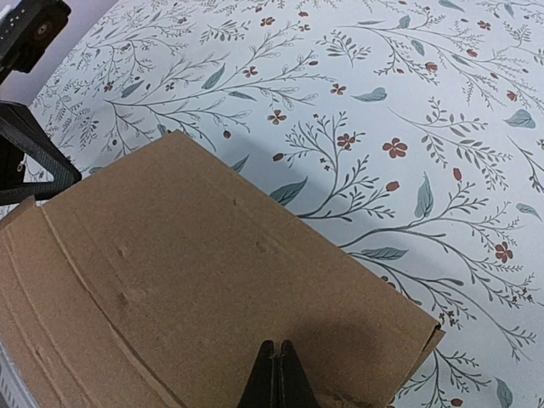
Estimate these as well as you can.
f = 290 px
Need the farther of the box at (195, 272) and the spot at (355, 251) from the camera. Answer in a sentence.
Seen from the camera, of the box at (195, 272) and the spot at (355, 251) the further one is the spot at (355, 251).
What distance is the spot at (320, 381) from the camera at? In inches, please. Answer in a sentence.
The image puts the spot at (320, 381) at a depth of 3.5 inches.
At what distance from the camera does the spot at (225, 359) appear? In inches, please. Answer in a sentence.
The distance between the camera and the spot at (225, 359) comes out to 3.6 inches.
